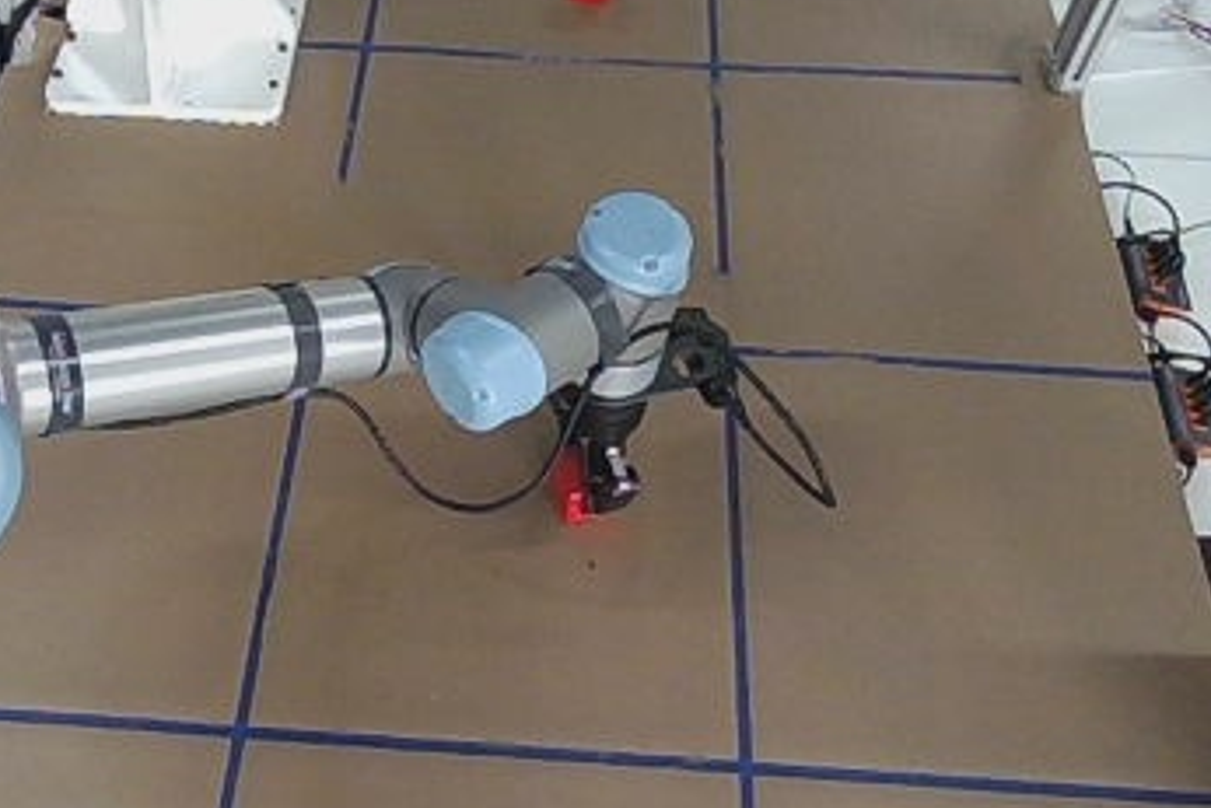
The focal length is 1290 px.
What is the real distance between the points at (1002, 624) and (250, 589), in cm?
63.1
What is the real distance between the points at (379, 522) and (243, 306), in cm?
32.7
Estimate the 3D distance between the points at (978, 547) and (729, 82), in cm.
60.2
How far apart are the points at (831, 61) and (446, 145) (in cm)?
45.7
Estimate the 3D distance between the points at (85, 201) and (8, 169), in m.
0.096
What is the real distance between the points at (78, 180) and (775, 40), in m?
0.796
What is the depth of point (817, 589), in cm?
109.3
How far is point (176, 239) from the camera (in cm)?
131.9
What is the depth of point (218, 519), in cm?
113.1
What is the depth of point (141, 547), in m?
1.116
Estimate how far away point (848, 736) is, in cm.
102.3
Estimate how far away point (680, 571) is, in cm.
110.2
